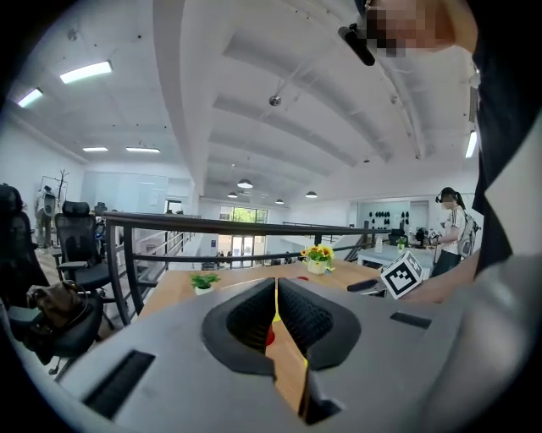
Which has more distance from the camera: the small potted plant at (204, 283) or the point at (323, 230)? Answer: point at (323, 230)
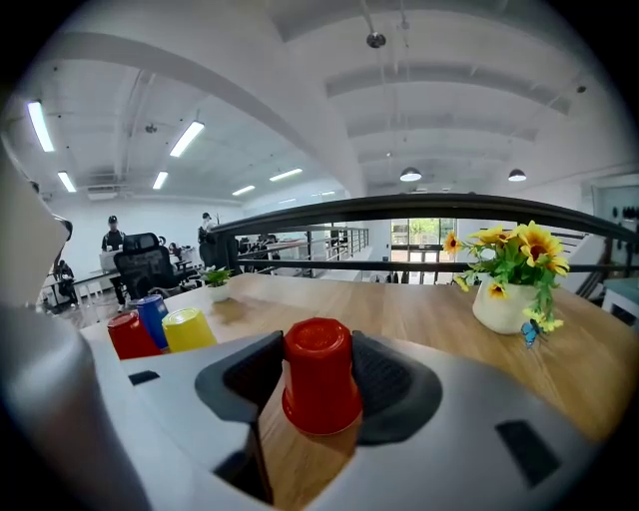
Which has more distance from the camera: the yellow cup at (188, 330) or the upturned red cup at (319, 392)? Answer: yellow cup
